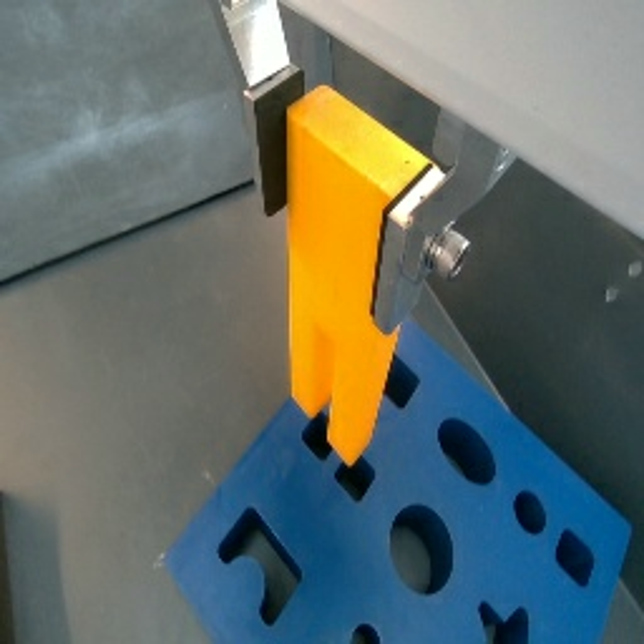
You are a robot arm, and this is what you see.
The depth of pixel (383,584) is 25 cm.
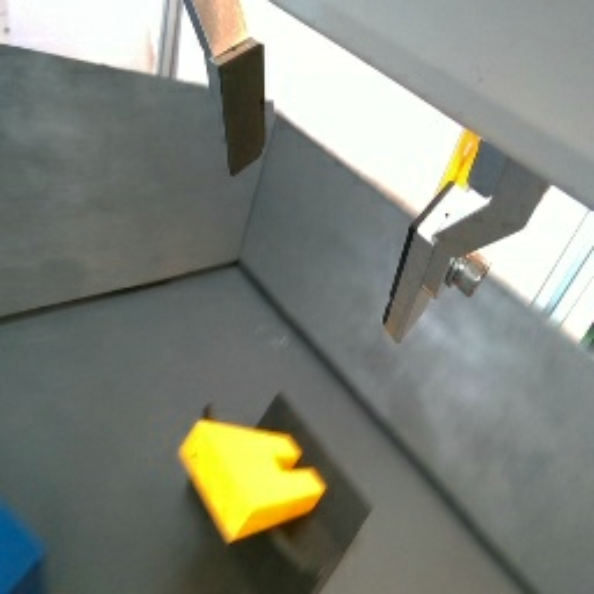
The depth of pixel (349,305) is 50 cm.
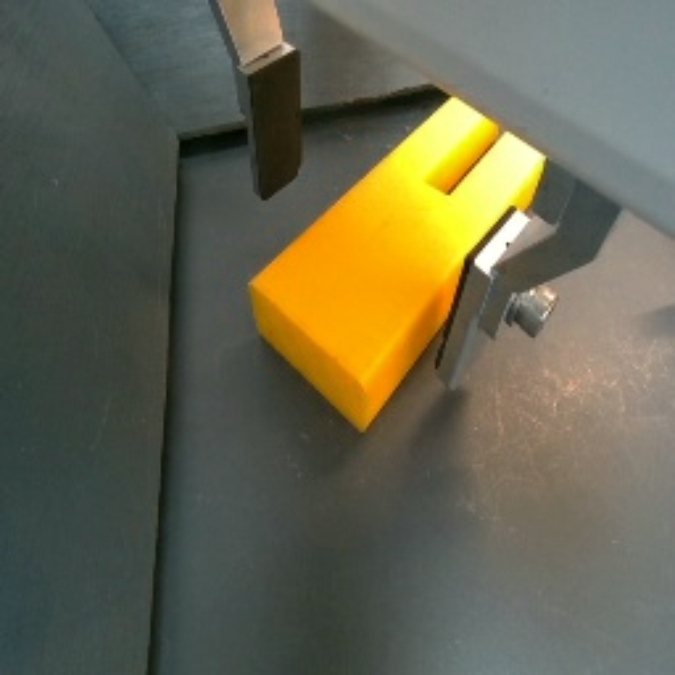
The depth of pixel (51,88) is 16 cm.
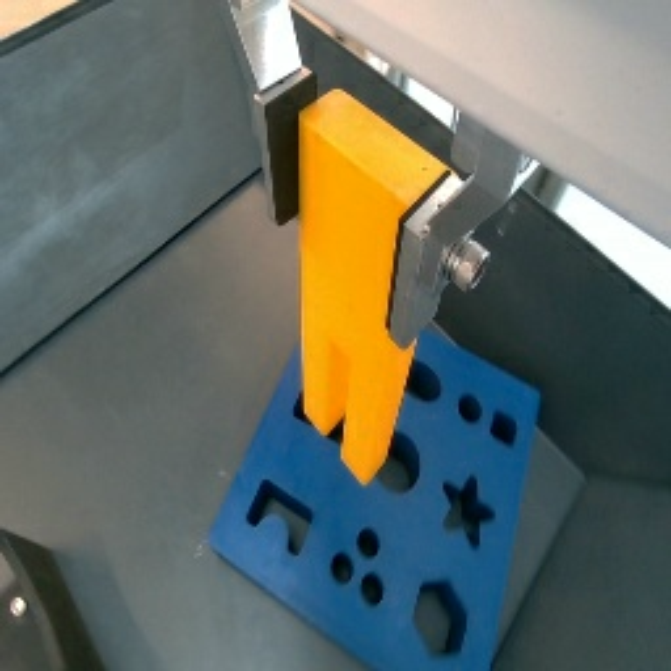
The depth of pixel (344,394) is 23 cm.
